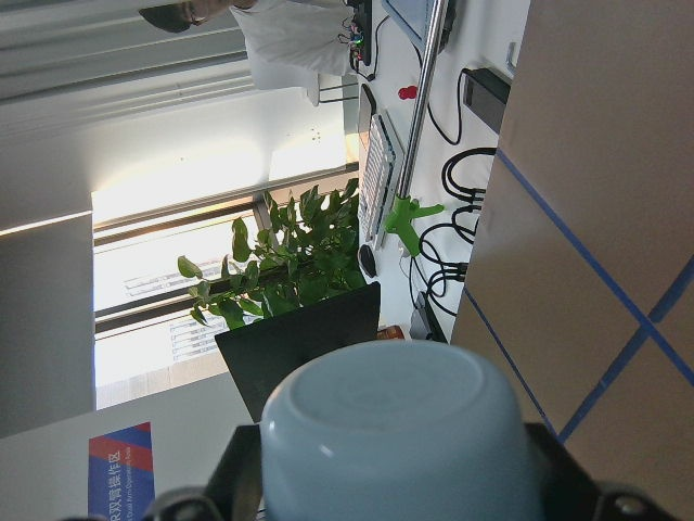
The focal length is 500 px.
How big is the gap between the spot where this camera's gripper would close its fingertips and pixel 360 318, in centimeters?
84.2

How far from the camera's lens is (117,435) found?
2.461 meters

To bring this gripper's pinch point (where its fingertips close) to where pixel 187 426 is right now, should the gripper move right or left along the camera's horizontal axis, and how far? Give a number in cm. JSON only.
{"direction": "left", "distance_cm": 81.1}

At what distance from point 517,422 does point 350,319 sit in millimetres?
868

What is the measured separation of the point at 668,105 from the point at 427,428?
12.39 inches

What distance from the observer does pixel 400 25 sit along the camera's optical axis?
2.685ft

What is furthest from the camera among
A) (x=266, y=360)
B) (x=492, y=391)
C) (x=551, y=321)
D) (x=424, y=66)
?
(x=266, y=360)

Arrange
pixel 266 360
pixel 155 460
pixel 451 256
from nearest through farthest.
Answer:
pixel 451 256 < pixel 266 360 < pixel 155 460

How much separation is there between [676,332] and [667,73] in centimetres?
18.3

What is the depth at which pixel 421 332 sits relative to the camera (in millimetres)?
1140

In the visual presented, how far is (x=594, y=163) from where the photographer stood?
0.405 m

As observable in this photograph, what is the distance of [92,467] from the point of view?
2.356 m

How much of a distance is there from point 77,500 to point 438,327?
6.769ft

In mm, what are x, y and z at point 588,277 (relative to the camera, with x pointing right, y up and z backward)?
(214, -15, -452)

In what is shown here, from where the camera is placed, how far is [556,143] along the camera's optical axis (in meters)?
0.445

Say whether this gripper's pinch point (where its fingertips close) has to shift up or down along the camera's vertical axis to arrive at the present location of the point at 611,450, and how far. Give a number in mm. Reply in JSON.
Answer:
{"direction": "down", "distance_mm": 127}

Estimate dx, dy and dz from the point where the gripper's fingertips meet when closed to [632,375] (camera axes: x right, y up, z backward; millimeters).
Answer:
(229, -40, -267)

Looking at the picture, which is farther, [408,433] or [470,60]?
[470,60]

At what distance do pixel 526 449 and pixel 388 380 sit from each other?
0.038 meters

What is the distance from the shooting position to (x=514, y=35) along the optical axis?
58.1cm

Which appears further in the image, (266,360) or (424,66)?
(266,360)

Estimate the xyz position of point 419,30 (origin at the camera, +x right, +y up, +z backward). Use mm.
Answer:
(106, 348, -764)

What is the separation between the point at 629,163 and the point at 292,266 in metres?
2.657

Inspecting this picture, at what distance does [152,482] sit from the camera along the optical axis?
2.302 m

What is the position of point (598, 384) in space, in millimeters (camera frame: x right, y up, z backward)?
(237, -118, -480)

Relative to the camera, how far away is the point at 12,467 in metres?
2.358

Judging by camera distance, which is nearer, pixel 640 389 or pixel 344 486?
pixel 344 486
